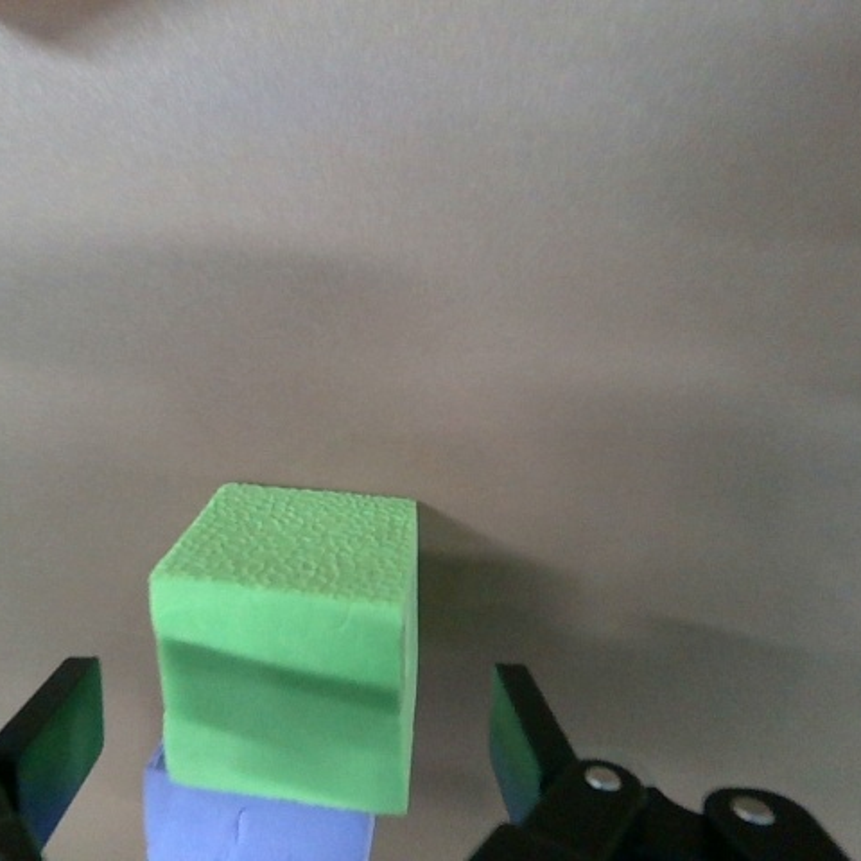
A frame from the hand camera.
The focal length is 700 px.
fingertip plane to the purple block @ <189, 824> (mm)	12
measured fingertip distance to the green block @ <286, 592> (mm)	35
the purple block @ <189, 824> lateral side vs the fingertips	left
Image vertical correction to aim the gripper at the purple block @ <189, 824>	down
